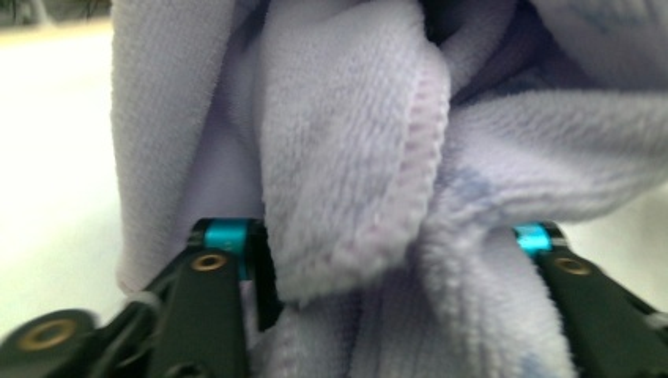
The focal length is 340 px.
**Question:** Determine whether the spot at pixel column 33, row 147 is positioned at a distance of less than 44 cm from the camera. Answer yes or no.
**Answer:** yes

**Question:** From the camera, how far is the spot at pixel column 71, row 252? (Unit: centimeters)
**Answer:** The estimated depth of the spot at pixel column 71, row 252 from the camera is 14.1 cm.

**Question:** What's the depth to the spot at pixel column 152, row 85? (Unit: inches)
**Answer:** In this image, the depth of the spot at pixel column 152, row 85 is roughly 3.0 in.

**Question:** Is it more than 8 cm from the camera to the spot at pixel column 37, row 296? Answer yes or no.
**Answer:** yes

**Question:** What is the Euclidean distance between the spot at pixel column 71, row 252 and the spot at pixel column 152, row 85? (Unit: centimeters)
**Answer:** A string stretched from the spot at pixel column 71, row 252 to the spot at pixel column 152, row 85 would measure 10.6 cm.

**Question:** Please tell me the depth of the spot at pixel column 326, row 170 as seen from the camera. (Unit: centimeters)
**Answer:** The z-distance from the camera to the spot at pixel column 326, row 170 is 6.6 cm.

